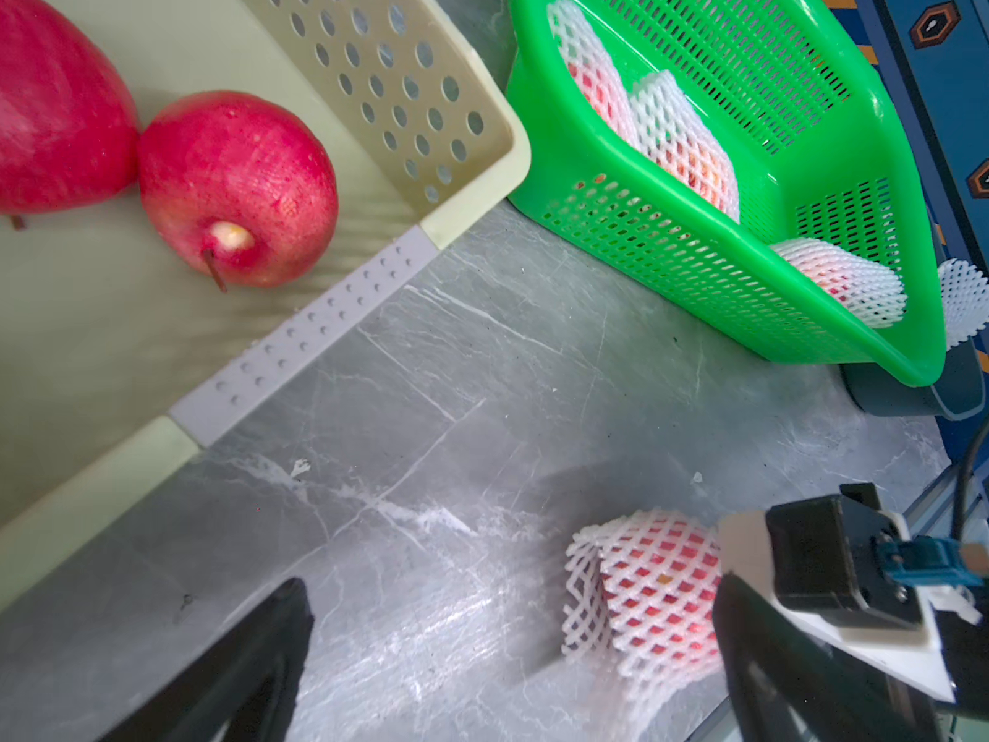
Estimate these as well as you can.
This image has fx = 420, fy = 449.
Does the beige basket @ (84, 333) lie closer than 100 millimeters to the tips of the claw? no
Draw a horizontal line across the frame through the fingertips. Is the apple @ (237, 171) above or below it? above
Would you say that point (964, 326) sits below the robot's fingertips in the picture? no
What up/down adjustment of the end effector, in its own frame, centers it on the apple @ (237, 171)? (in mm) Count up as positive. 80
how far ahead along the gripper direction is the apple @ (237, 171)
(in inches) 3.0
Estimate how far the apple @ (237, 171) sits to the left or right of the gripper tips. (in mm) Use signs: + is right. -85
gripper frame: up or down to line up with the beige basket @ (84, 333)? up
